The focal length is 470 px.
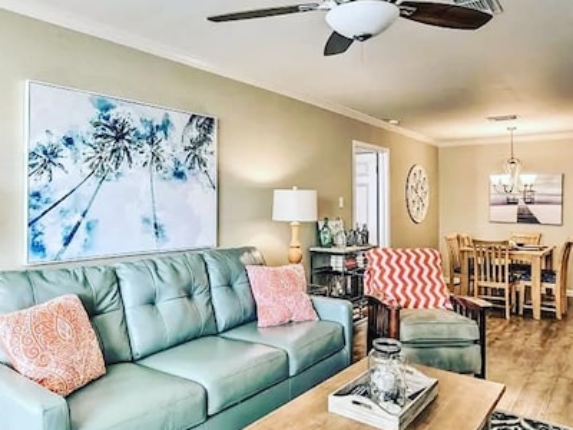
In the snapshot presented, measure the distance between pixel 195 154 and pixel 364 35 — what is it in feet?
6.35

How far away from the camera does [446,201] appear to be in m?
7.96

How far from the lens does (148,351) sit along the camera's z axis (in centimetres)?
263

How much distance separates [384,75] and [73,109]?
246 centimetres

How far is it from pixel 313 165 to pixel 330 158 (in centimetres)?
36

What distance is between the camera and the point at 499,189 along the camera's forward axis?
7.34 metres

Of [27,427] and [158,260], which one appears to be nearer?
[27,427]

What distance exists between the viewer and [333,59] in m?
3.54

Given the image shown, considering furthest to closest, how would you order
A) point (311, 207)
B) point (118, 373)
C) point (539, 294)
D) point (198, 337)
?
1. point (539, 294)
2. point (311, 207)
3. point (198, 337)
4. point (118, 373)

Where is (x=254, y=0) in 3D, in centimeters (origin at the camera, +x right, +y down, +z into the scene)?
(-18, -116, 252)

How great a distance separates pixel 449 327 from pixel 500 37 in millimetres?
1972

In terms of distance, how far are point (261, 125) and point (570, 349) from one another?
3.42 metres

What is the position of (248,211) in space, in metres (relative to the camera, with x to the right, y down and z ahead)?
(-0.33, -0.04, 4.07)

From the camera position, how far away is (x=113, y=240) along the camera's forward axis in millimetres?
2993

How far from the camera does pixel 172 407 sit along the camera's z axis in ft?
6.89

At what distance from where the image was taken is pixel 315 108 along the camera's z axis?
492 centimetres

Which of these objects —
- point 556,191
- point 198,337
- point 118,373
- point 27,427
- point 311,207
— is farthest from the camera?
point 556,191

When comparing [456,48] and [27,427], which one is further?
[456,48]

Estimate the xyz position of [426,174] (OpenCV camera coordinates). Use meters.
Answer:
(2.20, -0.65, 7.52)

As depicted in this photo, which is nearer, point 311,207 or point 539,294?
point 311,207

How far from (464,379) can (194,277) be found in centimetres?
167

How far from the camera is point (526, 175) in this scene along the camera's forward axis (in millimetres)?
6916

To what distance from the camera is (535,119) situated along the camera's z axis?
19.0 feet
